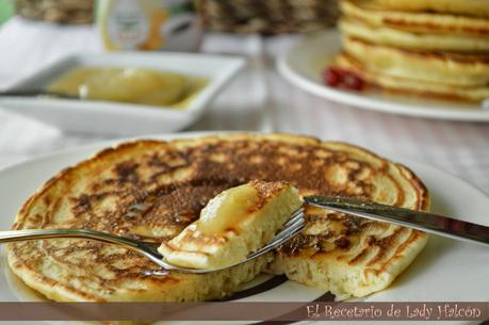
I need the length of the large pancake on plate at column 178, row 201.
145 millimetres, roughly.
